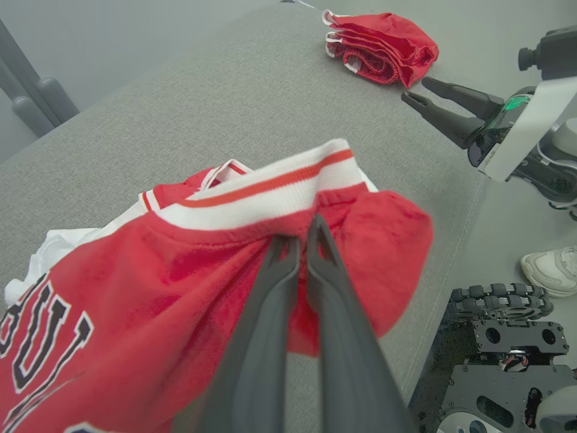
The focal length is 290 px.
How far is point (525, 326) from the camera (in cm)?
42.1
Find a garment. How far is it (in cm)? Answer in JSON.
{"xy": [386, 50], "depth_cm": 40.2}
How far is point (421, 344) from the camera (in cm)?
26.4
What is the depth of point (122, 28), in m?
0.662
